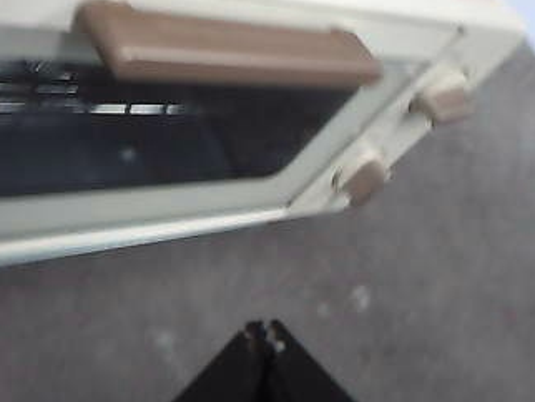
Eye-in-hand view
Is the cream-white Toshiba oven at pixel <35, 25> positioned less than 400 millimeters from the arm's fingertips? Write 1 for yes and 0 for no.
1
